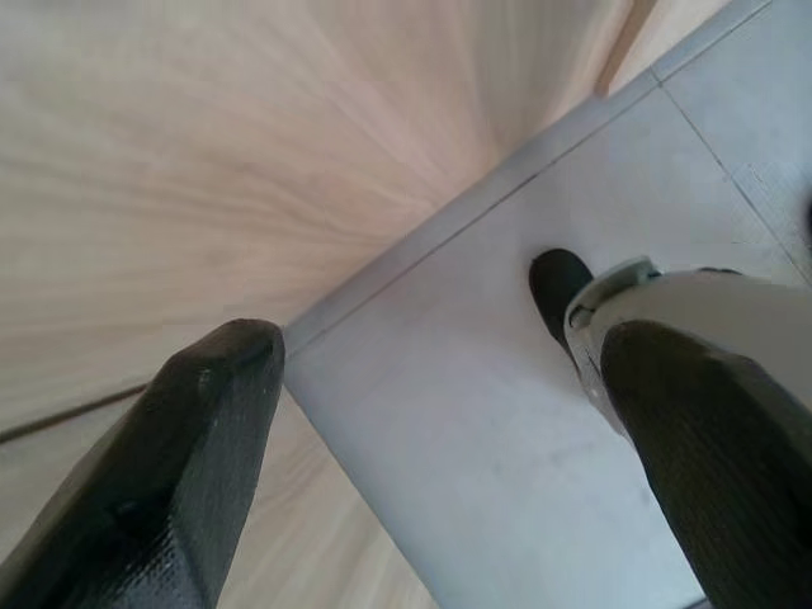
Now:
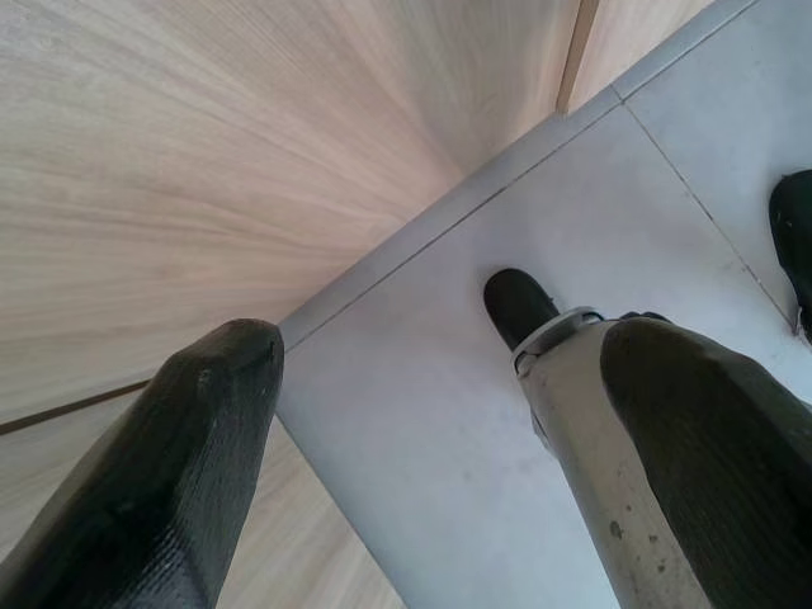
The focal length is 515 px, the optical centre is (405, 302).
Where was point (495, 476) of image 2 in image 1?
[525, 468]
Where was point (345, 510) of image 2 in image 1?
[372, 504]
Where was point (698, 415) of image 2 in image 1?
on the gripper
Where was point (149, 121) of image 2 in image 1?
[241, 86]
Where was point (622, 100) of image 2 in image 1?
[659, 82]
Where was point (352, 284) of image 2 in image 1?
[379, 274]
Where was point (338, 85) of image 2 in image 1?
[420, 54]
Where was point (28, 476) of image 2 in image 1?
[68, 472]
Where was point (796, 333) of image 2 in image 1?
out of view
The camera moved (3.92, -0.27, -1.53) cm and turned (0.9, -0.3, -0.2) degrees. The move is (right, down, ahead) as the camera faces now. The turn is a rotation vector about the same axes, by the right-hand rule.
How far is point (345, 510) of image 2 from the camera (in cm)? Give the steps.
In image 1: (372, 504)
Lens distortion: small
With the camera's turn undone = (372, 504) rotated by (-0.9, 0.3, 0.2) degrees = (374, 513)
Disparity in x = 374 − 345 = 29 px
Pixels from centre = 374 − 405 = -31 px
Depth = (focal length × move right − pixels from centre × move ahead) ÷ disparity = (515 × 3.92 − (-31) × (-1.53)) ÷ 29 = (2018.8 − 47.43) ÷ 29 = 1971.37 ÷ 29 = 68.0 cm
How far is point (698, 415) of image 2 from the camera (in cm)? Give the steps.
In image 1: it moves with the camera, so can't triangulate
Estimated depth ≈ 7.3 cm
